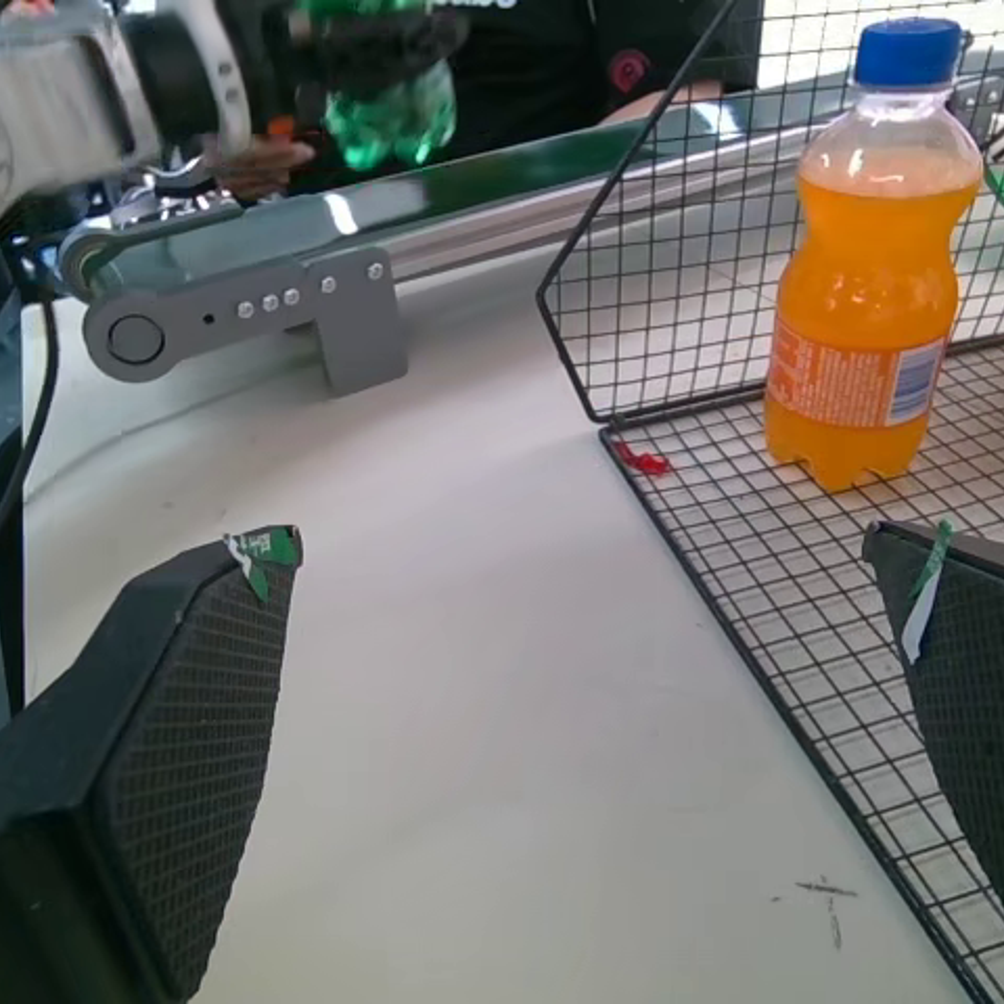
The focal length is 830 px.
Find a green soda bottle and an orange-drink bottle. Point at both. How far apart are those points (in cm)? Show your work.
Green soda bottle: at (408, 120), depth ≈ 36.7 cm
Orange-drink bottle: at (887, 178), depth ≈ 25.7 cm
Offset in the image plane ≈ 17.7 cm
Depth offset = 36.7 − 25.7 = 11.0 cm
Straight-line distance = √(offset in the image plane² + depth offset²) = √(17.7² + 11.0²) = 20.8 cm
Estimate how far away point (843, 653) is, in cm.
25.9
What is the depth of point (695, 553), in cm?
30.2
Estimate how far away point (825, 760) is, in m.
0.229
